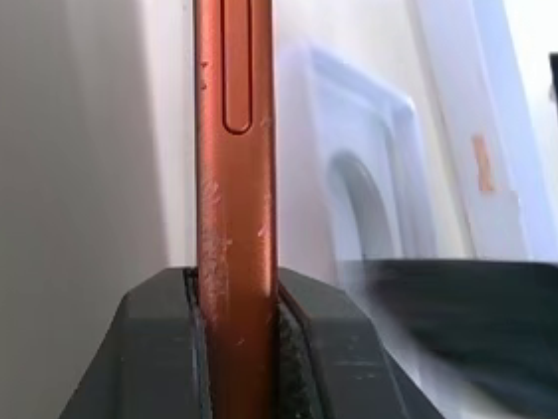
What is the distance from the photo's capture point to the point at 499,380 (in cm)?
15.7

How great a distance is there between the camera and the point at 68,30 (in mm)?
128

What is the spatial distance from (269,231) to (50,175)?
0.048 m

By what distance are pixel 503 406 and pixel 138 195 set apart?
82 millimetres

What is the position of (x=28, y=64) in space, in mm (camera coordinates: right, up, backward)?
(-38, 23, -117)

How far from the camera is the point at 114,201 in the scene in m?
0.130

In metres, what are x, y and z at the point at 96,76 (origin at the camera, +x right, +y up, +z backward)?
(-0.031, 0.023, -0.132)

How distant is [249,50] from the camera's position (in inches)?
3.26

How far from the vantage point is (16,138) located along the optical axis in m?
0.112

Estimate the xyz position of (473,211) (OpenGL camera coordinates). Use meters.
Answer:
(0.086, -0.001, -0.369)

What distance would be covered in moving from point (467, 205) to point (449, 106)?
0.045 m

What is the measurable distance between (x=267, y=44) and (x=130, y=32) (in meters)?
0.068

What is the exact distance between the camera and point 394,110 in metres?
0.287

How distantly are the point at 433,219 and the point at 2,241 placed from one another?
0.757 feet

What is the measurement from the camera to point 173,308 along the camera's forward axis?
8.0cm

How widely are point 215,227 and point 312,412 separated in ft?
0.073

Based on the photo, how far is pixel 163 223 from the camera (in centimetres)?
14.4

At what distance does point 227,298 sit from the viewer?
80mm
